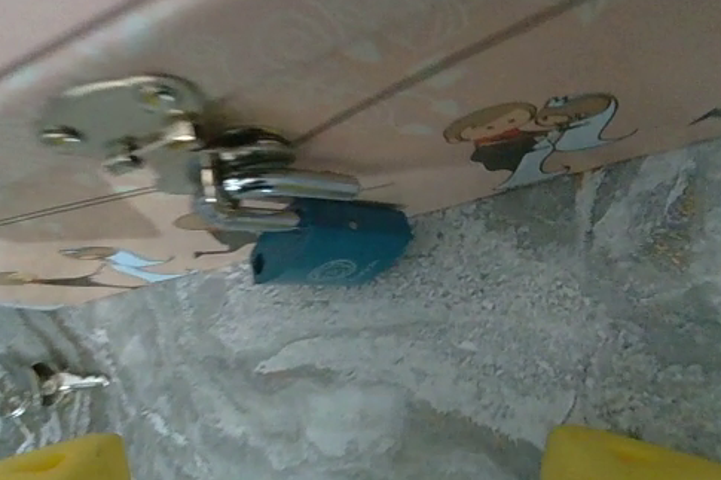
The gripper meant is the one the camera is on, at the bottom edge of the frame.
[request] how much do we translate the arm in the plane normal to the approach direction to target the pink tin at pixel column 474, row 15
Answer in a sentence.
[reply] Aligning the claw with the pink tin at pixel column 474, row 15 in the tool frame takes 1.5 cm right and 6.7 cm up.
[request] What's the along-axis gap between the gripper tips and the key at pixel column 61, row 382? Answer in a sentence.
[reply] The axial distance from the jaws to the key at pixel column 61, row 382 is 6.9 cm.
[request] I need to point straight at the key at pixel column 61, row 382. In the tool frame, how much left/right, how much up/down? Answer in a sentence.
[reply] To center the key at pixel column 61, row 382 on the tool axis, the gripper moves 8.1 cm left and 4.0 cm down.
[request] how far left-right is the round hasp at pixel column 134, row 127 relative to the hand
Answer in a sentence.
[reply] The side-to-side move that centers the gripper on the round hasp at pixel column 134, row 127 is 2.6 cm left.
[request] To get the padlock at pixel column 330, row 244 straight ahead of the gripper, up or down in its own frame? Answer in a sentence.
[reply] To aim directly at the padlock at pixel column 330, row 244, the end effector must shift, in its own frame, up.
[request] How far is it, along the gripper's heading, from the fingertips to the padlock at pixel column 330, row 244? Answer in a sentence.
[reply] To be level with the padlock at pixel column 330, row 244, the gripper must still advance 2.9 cm.
